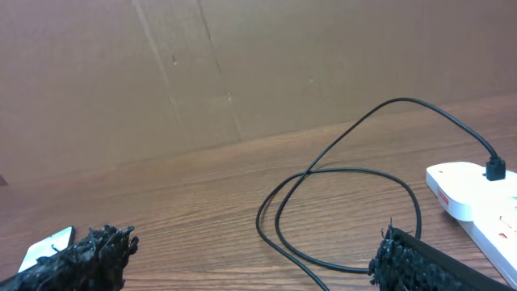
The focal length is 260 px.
To put the white power strip dead centre, is aiming the camera a bit more to the left the correct fix? Format: JSON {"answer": "no"}
Would the centre of the photo get closer to the white power strip if the white power strip were nudged slightly rightward? Format: JSON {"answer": "no"}
Moving the plug away from the photo's centre by pushing: which side is the pusher on, right or left? Format: JSON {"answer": "left"}
Would nudging the plug a little to the left in the camera's view make the gap between the plug and the gripper smaller or larger? Format: JSON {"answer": "smaller"}
